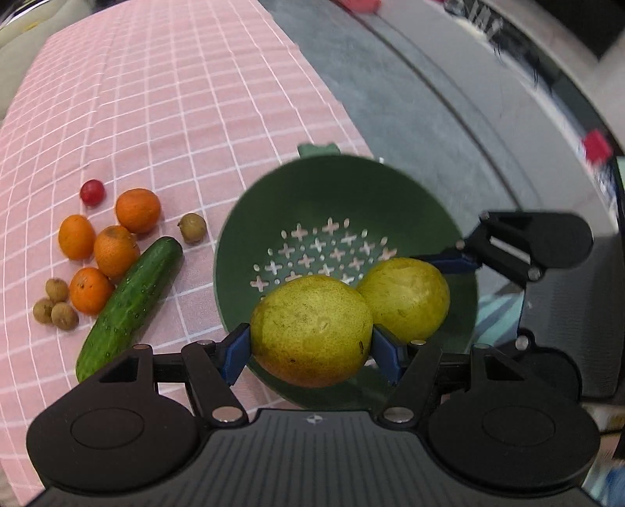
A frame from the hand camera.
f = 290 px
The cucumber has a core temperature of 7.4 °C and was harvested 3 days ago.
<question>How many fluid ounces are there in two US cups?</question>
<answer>There are 16 US fluid ounces in two US cups.</answer>
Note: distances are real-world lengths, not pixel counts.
<question>How far is the spot at pixel (509, 259) away from the spot at pixel (465, 88)?</question>
<answer>About 1491 mm.</answer>
<question>Along the viewing direction, how far away is the pink cloth at (156, 98)?</question>
<answer>The camera is 306 mm from the pink cloth at (156, 98).</answer>
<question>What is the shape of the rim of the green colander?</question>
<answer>Round</answer>
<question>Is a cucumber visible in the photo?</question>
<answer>Yes, a cucumber is visible in the photo.</answer>
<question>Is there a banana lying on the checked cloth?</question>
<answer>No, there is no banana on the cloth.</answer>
<question>Estimate, in the real 3D scene, the distance from the spot at pixel (506, 110) to the pink cloth at (156, 98).</question>
<answer>It comes to 1387 mm.</answer>
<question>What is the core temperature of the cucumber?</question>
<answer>7.4 °C</answer>
